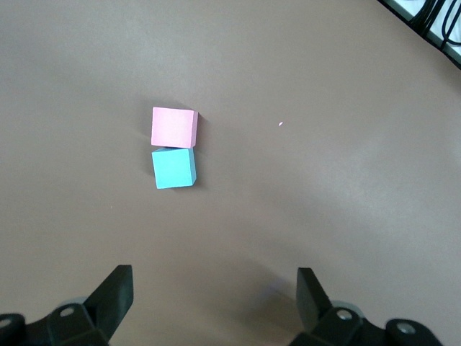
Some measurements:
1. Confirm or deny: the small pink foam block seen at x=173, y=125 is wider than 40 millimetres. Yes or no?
Yes
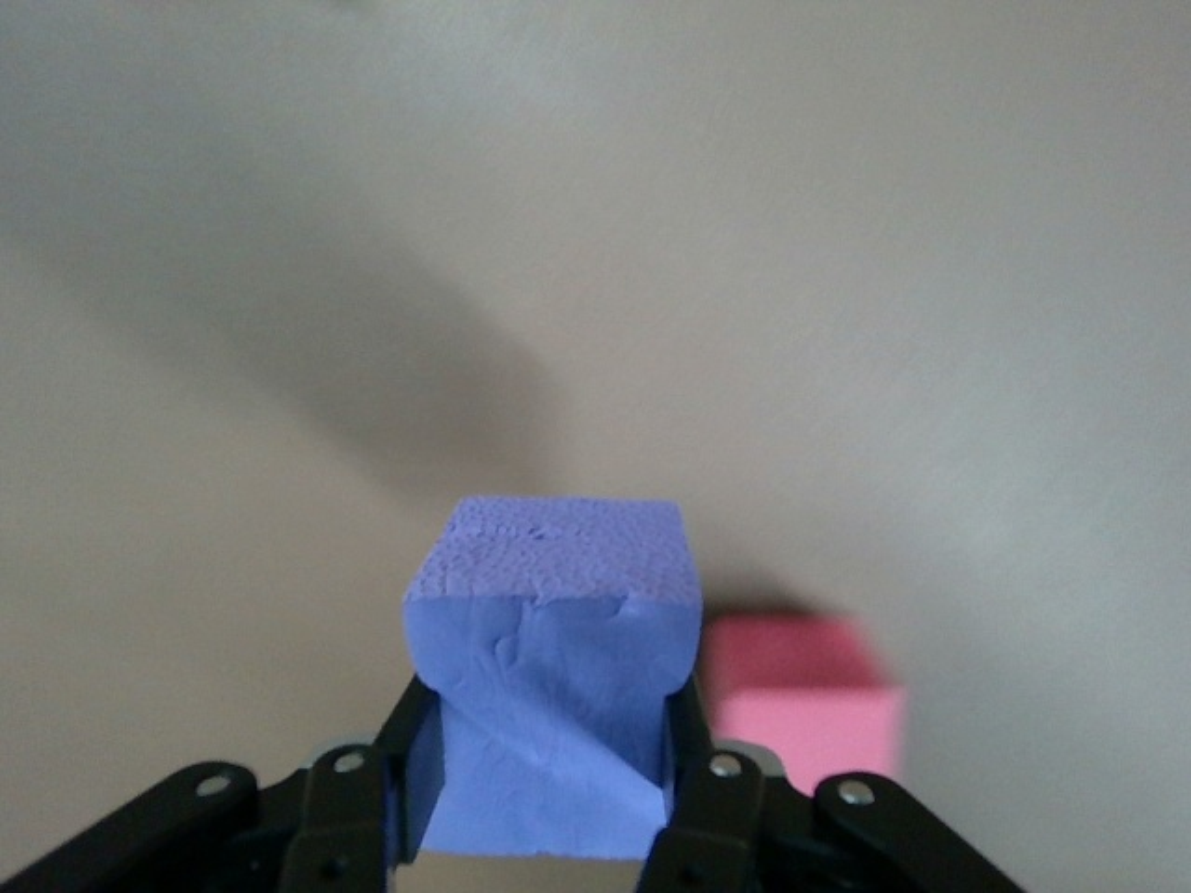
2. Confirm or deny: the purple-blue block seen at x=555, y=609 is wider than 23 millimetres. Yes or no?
Yes
